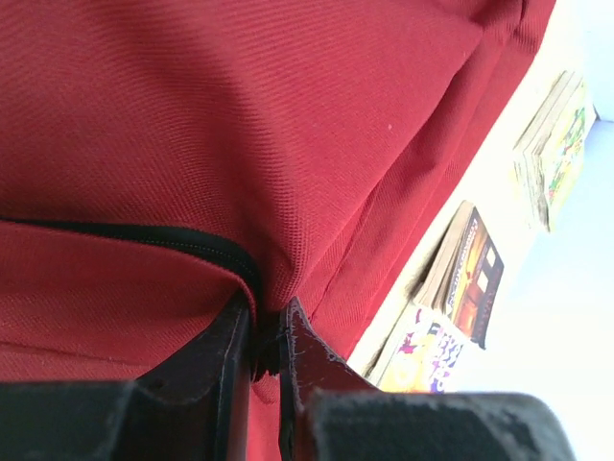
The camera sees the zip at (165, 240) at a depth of 13.2cm.
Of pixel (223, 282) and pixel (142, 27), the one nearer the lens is pixel (142, 27).
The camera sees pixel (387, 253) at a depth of 24.4cm.
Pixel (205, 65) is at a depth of 11.0cm.
